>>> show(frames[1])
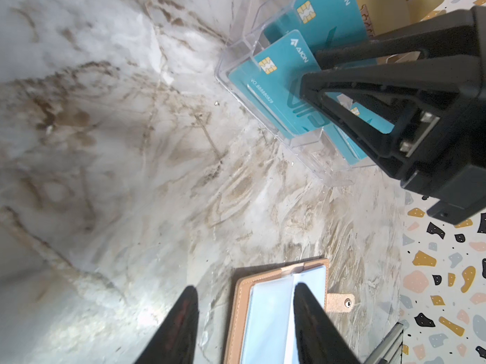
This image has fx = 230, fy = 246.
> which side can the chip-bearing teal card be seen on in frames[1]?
right
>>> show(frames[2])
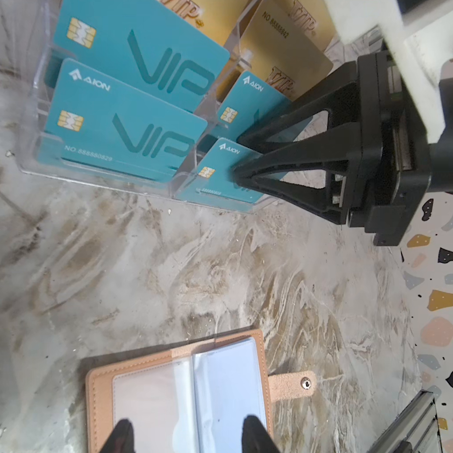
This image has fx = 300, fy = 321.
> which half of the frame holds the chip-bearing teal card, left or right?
left
